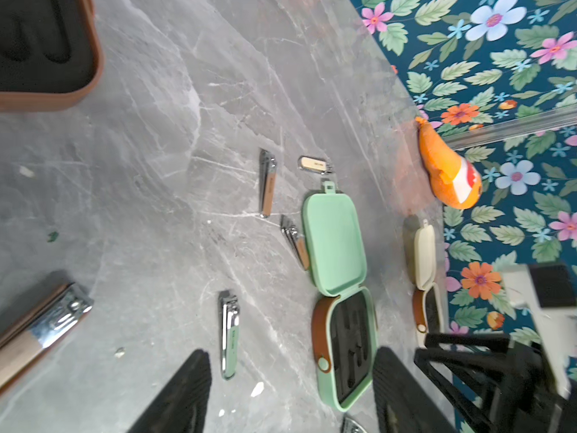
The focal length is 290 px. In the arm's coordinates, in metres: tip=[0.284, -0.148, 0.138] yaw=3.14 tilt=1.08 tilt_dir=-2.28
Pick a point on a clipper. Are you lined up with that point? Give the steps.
Clipper: at (230, 323)
Going straight down, the gripper lands at: (136, 327)
Offset right in the image ~ 0.068 m
Offset up in the image ~ -0.004 m
Image right, in the arm's axes = (cos(yaw), sin(yaw)) = (cos(3.14), sin(3.14)) = (-1.000, 0.002)
Image up, in the arm's axes = (-sin(yaw), cos(yaw)) = (-0.002, -1.000)
Move = offset right * image right + offset up * image up = 0.068 * (-1.000, 0.002) + (-0.004) * (-0.002, -1.000) = (-0.068, 0.004) m
New position = tip + move = (0.284, -0.148) + (-0.068, 0.004) = (0.216, -0.144) m
Distance to move = sqrt((-0.068)**2 + 0.004**2) = 0.068 m
Lined up (within 0.02 m)? 0.068 >= 0.02, so no
